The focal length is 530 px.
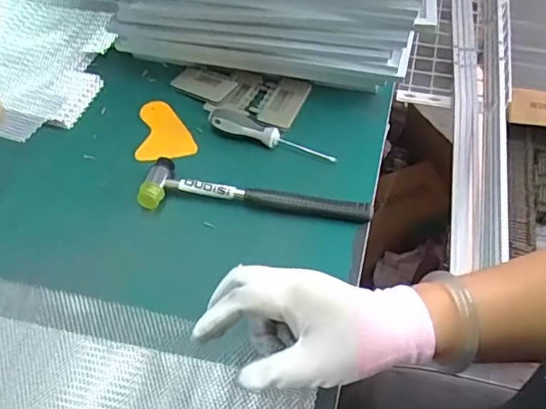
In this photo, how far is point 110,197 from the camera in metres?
0.57

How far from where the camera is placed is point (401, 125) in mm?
1283

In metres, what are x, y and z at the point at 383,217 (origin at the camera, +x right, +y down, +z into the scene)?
(0.258, 0.029, 1.233)

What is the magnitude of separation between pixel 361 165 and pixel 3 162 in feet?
1.36

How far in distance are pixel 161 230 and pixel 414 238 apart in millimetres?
840

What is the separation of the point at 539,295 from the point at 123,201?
40.5 cm

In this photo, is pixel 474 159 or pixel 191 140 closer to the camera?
pixel 191 140

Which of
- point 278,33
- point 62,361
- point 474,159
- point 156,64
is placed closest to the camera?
point 62,361

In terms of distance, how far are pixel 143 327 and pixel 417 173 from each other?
95.6 cm

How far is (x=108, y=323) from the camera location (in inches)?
15.49

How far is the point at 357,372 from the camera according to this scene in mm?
360

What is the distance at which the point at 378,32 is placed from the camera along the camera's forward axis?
0.57m

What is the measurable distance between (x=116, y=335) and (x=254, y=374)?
0.11m

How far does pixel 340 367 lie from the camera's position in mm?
357

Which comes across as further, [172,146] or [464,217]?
[464,217]

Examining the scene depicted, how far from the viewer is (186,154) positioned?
611 millimetres

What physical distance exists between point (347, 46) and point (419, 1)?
3.46 inches

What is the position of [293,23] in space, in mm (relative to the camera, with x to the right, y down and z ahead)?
(22, -196, 574)

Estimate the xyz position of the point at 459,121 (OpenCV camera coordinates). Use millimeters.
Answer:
(340, -152, 964)

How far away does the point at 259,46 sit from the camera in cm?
60.4

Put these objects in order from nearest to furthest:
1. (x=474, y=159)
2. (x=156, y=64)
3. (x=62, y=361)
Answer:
1. (x=62, y=361)
2. (x=156, y=64)
3. (x=474, y=159)

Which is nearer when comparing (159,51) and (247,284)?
(247,284)

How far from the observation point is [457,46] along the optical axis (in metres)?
1.03
